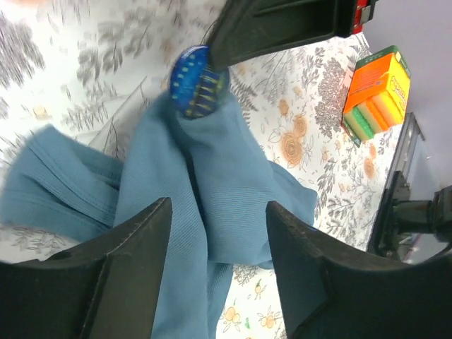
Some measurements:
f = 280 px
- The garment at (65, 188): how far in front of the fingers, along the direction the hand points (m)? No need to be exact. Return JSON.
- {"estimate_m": 0.03}
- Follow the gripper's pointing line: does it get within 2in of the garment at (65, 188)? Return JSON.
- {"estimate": false}
